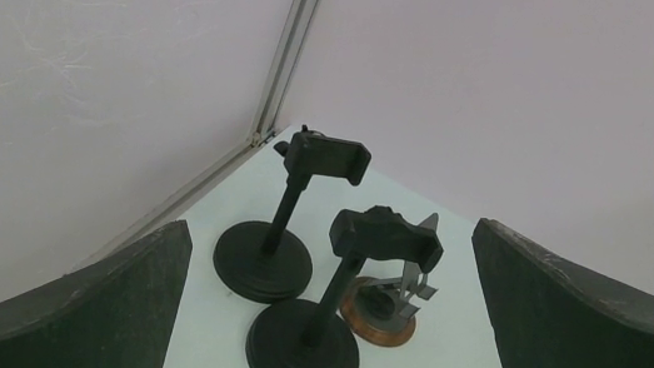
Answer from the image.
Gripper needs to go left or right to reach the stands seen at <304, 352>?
left

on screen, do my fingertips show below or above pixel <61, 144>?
below

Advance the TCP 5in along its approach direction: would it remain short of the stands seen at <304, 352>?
no

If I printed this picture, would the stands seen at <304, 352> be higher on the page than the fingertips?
no

